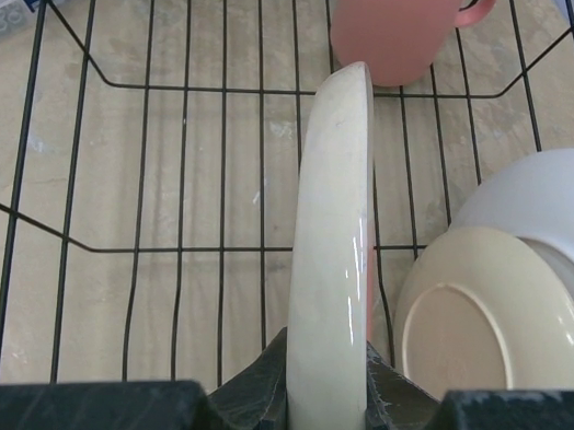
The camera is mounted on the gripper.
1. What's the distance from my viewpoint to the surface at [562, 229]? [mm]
Looks like 203 mm.
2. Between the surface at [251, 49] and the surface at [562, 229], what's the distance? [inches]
Estimated: 10.6 in.
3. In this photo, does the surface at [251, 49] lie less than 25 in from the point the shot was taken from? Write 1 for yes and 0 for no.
1
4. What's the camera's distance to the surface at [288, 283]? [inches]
Roughly 12.9 in.
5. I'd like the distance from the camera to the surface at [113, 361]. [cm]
31.2 cm.
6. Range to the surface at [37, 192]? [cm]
Estimated at 34.1 cm.
